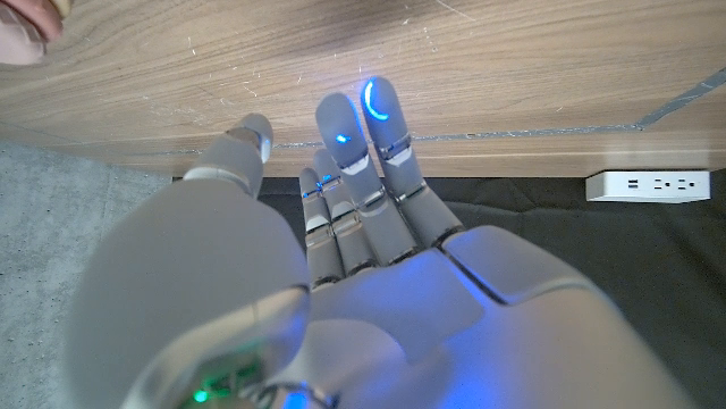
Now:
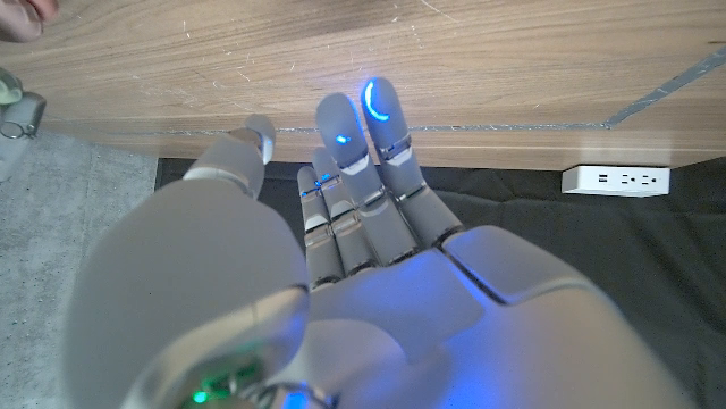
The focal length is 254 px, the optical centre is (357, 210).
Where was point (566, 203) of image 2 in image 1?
[592, 212]
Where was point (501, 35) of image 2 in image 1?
[523, 32]
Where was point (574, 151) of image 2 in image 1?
[599, 156]
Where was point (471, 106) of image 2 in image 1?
[487, 112]
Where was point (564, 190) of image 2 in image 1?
[589, 198]
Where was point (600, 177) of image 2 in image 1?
[630, 183]
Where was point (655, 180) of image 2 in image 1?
[693, 184]
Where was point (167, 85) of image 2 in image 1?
[176, 105]
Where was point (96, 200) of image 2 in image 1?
[113, 220]
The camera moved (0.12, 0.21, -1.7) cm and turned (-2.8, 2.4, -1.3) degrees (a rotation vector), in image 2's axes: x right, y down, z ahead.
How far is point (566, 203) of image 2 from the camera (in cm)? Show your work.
Same point in image 1: (592, 212)
Lens distortion: small
Corrected for the turn = (592, 212) rotated by (2.8, -2.4, 1.3) degrees = (573, 205)
Disparity in x = 573 - 566 = 7 px, too small to triangulate
Depth by eye ≈ 56.7 cm
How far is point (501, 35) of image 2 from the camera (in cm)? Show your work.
Same point in image 1: (523, 32)
Lens distortion: small, but non-square pixels can throw off triangulation
Depth by eye ≈ 19.9 cm
